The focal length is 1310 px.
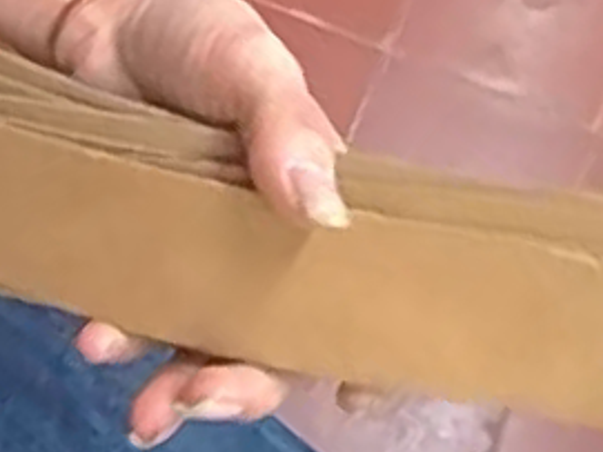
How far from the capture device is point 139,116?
0.326 metres

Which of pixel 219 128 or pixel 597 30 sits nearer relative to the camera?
pixel 219 128

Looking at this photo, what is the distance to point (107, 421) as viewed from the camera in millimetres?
437

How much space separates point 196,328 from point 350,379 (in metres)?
0.038

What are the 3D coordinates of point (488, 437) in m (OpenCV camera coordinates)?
(0.151, 0.171, 1.057)

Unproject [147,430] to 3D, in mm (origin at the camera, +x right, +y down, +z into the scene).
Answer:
(-35, 46, 292)

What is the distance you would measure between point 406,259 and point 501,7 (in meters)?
0.958

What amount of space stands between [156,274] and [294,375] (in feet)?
0.132

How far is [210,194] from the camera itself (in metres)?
0.304

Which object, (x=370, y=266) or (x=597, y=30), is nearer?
(x=370, y=266)

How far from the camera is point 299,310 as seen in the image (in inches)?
11.93

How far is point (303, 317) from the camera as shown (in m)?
0.303

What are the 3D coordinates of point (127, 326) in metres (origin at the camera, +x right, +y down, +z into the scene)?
(-0.041, 0.024, 0.311)

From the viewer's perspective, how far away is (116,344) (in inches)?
12.22

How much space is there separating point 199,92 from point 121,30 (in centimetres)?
4.5

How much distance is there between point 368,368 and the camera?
0.303 m

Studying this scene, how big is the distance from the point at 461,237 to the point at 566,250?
25mm

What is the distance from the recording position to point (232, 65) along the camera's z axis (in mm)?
313

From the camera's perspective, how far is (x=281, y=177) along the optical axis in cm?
28.6

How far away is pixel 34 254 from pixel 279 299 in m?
0.065
